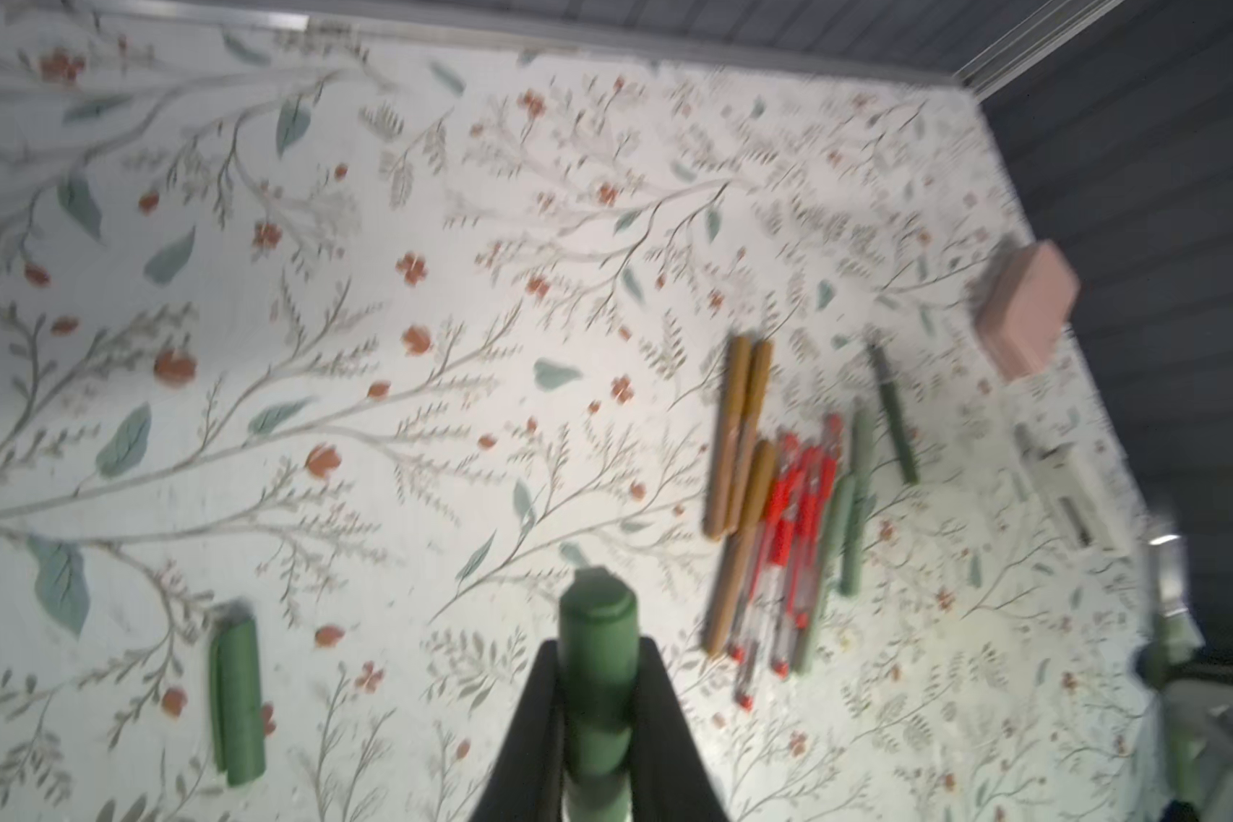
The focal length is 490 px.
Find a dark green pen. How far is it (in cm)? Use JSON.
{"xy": [874, 347], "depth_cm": 41.7}
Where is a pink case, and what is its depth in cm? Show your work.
Pixel: (1028, 305)
Endpoints: (992, 291), (1061, 328)
Size in the image = sqrt((1061 - 992)**2 + (328 - 291)**2) = 78 px
Real size ~ 7.7 cm
Depth = focal length * real size / size in the image = 490 * 7.7 / 78 = 48.4 cm
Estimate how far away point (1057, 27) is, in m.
0.559
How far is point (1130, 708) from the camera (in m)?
0.448
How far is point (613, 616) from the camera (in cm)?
7.2
